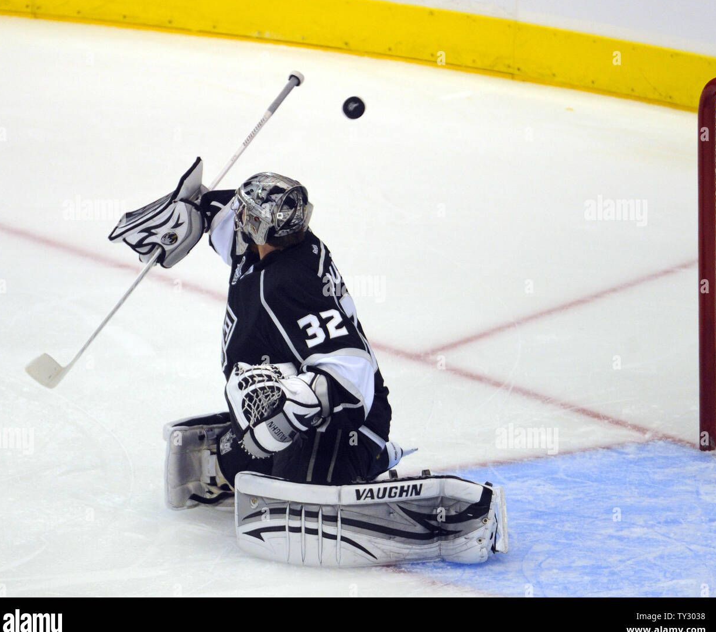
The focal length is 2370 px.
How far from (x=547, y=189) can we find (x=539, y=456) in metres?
5.36

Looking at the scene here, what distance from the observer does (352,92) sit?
13960mm

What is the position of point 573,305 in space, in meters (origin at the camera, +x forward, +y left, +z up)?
(9.21, -0.84, 0.04)

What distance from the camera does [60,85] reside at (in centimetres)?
1322

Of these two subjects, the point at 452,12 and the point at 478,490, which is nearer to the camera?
the point at 478,490

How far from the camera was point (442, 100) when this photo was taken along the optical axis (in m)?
14.2

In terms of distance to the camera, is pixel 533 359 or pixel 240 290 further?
pixel 533 359

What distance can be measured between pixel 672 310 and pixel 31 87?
5067 mm

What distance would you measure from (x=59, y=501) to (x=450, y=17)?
29.6 feet

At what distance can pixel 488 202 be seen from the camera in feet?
37.8

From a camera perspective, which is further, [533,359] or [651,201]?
[651,201]

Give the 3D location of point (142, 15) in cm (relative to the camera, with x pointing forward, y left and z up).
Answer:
(1514, 138, 192)

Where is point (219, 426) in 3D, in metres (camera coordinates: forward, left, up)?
(5.97, 0.35, -0.28)

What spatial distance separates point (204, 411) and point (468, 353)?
1321 millimetres

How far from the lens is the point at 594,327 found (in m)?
8.79

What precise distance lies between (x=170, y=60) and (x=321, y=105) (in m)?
1.24

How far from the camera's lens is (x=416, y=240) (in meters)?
10.4

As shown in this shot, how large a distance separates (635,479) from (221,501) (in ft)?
4.03

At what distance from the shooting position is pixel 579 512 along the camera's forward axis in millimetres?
6025

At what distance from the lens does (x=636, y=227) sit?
11213 millimetres

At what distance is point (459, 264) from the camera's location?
32.5 feet
